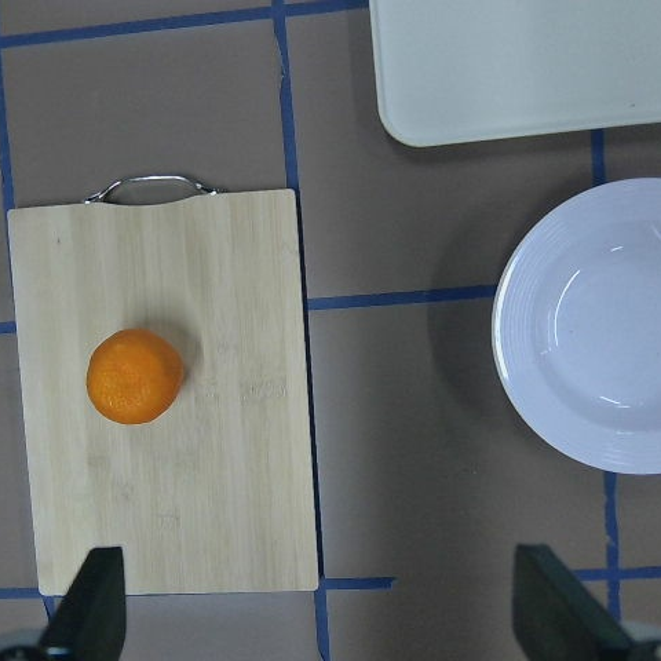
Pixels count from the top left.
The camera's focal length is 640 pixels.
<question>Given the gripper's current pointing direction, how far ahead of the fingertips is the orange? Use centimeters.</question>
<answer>30.7 cm.</answer>
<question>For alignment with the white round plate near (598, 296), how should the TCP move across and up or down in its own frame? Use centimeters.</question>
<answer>Right: 24.9 cm, up: 4.7 cm.</answer>
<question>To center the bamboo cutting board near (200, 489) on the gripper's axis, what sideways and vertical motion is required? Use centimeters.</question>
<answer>Left: 6.9 cm, down: 11.7 cm.</answer>
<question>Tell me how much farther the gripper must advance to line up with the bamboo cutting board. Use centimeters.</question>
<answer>36.8 cm.</answer>
